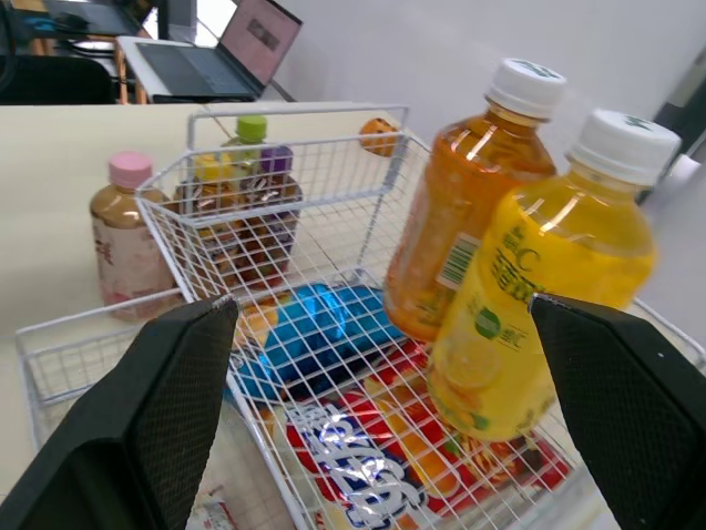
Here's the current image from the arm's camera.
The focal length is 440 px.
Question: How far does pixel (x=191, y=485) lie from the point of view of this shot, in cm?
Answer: 7.3 centimetres.

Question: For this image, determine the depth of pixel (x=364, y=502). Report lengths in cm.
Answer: 27.1 centimetres.

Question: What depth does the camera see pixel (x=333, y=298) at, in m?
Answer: 0.361 metres.

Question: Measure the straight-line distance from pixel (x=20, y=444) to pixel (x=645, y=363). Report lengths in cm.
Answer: 38.3 centimetres.

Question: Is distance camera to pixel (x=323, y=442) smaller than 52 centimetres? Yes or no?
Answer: Yes.

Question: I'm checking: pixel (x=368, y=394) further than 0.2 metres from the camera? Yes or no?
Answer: Yes.

